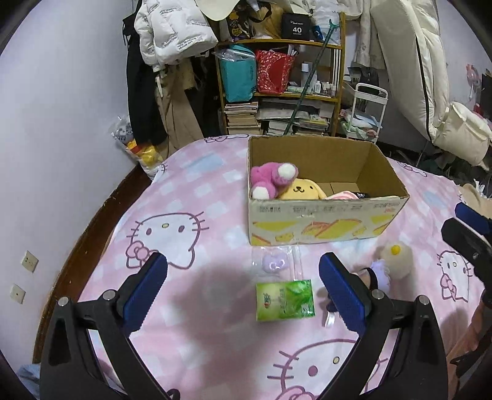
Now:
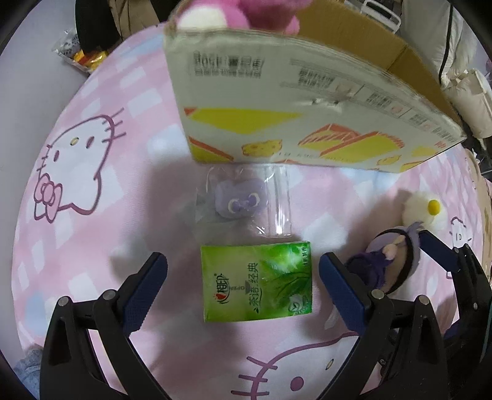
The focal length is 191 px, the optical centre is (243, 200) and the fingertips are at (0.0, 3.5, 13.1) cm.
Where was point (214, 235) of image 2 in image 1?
[262, 280]
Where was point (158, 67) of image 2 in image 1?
[221, 186]
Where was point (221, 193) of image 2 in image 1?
[266, 260]
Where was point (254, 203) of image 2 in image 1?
[282, 264]
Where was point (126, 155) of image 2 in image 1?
[211, 240]
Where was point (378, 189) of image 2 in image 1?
[359, 250]
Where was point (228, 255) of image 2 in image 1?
[270, 286]
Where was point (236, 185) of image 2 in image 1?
[273, 256]
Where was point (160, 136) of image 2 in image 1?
[230, 231]
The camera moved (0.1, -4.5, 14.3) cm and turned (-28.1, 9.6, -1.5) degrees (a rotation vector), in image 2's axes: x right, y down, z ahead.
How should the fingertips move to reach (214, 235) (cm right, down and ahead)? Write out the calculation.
In image 1: (262, 280)
Lens distortion: too large to triangulate
Depth ≈ 13.8 cm
Right of the camera = (x - centre x) * depth / focal length = (214 - 243) * 13.8 / 191 = -2.1 cm
Down from the camera = (y - centre y) * depth / focal length = (235 - 200) * 13.8 / 191 = 2.5 cm
Offset = (right, down, depth) - fingertips = (-2.1, 2.5, 13.8) - (0.0, 3.5, 13.1) = (-2.1, -1.0, 0.7) cm
Between the fingers? maybe
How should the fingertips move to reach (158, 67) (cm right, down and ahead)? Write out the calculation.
In image 1: (221, 186)
Lens distortion: too large to triangulate
Depth ≈ 18.1 cm
Right of the camera ≈ -10.8 cm
Down from the camera ≈ -17.0 cm
Offset = (right, down, depth) - fingertips = (-10.8, -17.0, 18.1) - (0.0, 3.5, 13.1) = (-10.8, -20.5, 5.0) cm
Between the fingers? no
